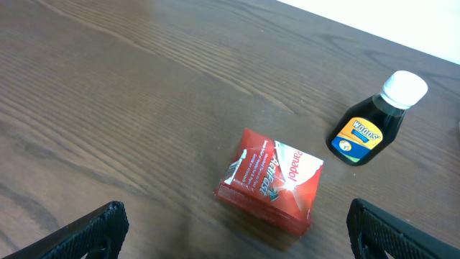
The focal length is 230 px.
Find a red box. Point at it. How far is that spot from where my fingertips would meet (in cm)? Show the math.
Where the fingertips would meet: at (229, 212), depth ≈ 9.5 cm
Red box: at (269, 183), depth ≈ 20.3 cm
Forward = object depth − fingertip depth = 20.3 − 9.5 = 10.8 cm
Right of the fingertips ≈ 3.3 cm
Down from the fingertips ≈ 1.3 cm
Straight-line distance = √(forward² + right² + down²) = √(10.8² + 3.3² + 1.3²) = 11.4 cm
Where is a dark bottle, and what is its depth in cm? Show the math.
Location: (364, 132)
Edges: (338, 157), (418, 77)
Size in the image = √((418 − 338)² + (157 − 77)²) = 113 px
True size ≈ 11.1 cm
Distance = focal length × true size / size in the image = 230 × 11.1 / 113 = 22.6 cm
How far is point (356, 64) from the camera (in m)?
0.418
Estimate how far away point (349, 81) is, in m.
0.382
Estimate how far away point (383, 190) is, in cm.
25.8
